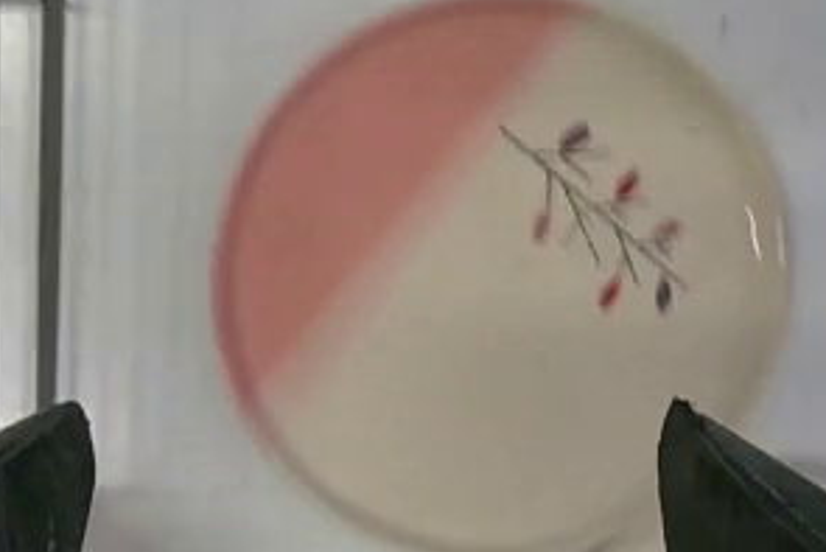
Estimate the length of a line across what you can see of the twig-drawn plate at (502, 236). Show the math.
Physical size ≈ 21.0 cm
Edges: (281, 456), (712, 81)
Size in pixels = sqrt((712 - 281)^2 + (456 - 81)^2) = 571 px
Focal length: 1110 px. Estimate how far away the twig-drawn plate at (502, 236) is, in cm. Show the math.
Depth = focal length * physical size / size in pixels = 1110 * 21.0 / 571 = 40.8 cm
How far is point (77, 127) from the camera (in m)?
0.387
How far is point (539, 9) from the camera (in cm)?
39.2
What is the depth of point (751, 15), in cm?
40.6
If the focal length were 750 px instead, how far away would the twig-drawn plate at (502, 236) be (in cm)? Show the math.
Depth = focal length * physical size / size in pixels = 750 * 21.0 / 571 = 27.6 cm
